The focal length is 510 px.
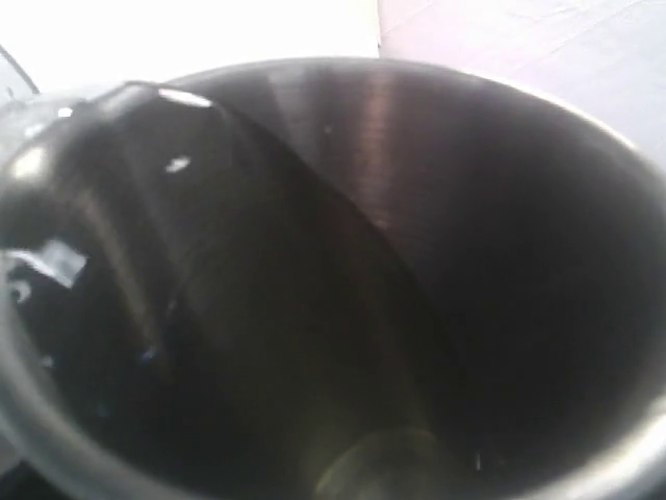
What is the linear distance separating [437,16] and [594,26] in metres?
0.319

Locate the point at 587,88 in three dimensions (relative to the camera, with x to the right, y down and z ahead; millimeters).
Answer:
(345, -186, 698)

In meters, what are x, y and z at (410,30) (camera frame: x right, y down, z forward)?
(0.154, -0.380, 1.005)

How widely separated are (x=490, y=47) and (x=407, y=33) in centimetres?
21.5

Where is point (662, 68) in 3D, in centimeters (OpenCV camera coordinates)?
(40.4, -19.3, 63.2)

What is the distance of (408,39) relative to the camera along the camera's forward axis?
1.002 meters

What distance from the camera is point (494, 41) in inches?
33.20

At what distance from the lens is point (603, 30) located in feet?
2.315

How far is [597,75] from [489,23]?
9.48 inches

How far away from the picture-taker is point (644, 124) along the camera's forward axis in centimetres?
63.0

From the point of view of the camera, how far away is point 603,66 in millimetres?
691

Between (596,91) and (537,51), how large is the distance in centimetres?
13.0

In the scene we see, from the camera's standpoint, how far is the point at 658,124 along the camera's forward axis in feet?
2.028

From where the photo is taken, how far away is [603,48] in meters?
0.698

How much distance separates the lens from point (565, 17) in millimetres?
759

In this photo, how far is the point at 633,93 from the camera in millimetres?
649
